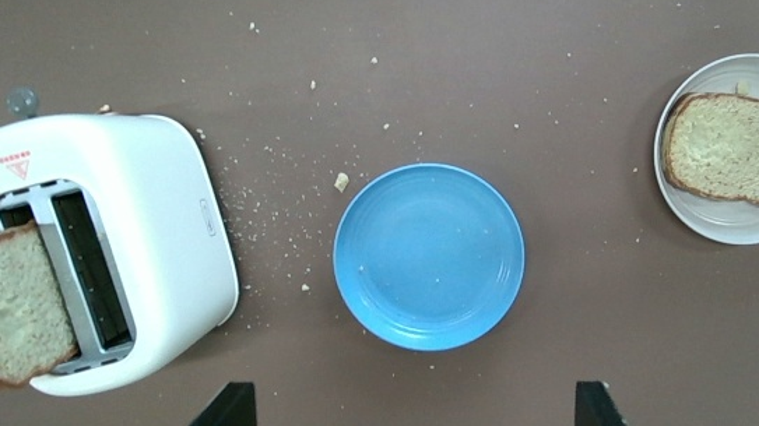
Input: Gripper-frame vertical error to the white toaster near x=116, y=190 in millimeters? No need to be exact. Reply in plain English.
Output: Looking through the wrist camera, the vertical separation between the gripper's forward line and the white toaster is 39 mm up.
Input: Sideways adjustment for the white toaster in millimeters? No need to be exact. Reply in plain English.
Output: Lining my fingers up with the white toaster takes a sideways move of 248 mm to the left.
Input: How far must the end effector move forward until its tips are level with the white toaster in millimeters? No need to be exact. Reply in plain English.
Output: In the gripper's forward direction, the gap from the tips to the white toaster measures 254 mm.
